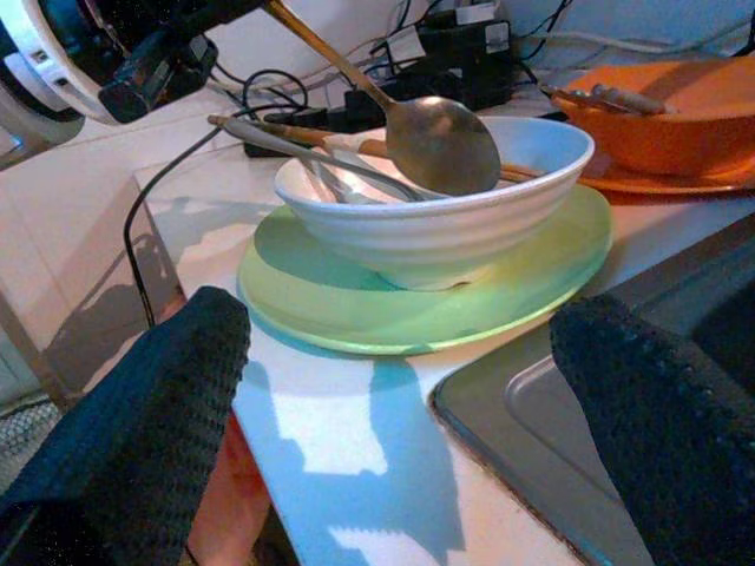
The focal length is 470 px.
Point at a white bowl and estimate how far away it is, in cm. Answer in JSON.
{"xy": [431, 244], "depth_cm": 19.0}
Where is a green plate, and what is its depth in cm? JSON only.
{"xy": [315, 295], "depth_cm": 25.4}
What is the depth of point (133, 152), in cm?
67.0
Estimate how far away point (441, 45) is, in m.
0.64
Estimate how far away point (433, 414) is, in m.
0.18
